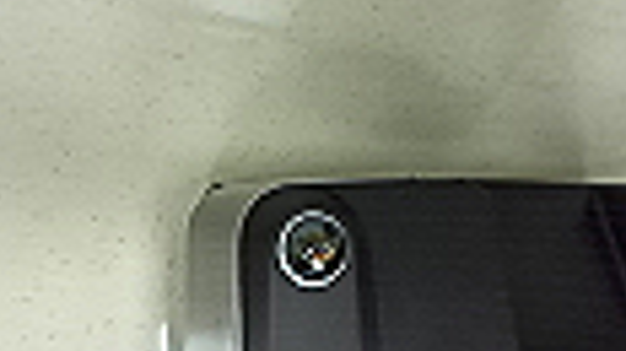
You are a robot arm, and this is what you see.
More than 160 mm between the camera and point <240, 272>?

yep

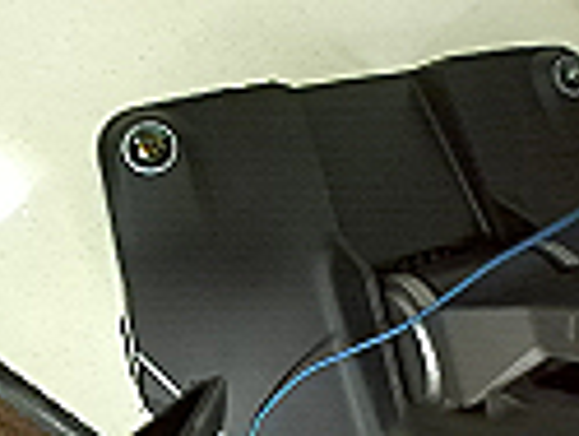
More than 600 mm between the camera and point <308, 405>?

nope

